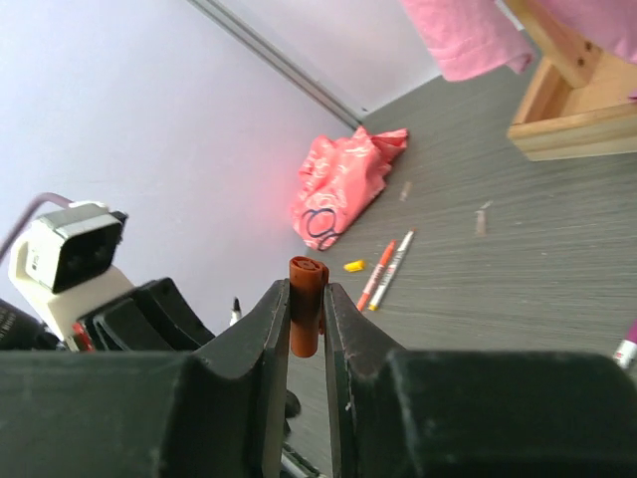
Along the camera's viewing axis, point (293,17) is 78.8 centimetres out.
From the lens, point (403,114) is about 78.8 centimetres away.
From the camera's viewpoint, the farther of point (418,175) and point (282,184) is point (282,184).
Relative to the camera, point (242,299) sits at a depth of 82.7 centimetres.
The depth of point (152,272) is 74.3 centimetres.
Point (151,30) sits 76.8 centimetres from the camera.
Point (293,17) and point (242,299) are 58.8 centimetres apart.
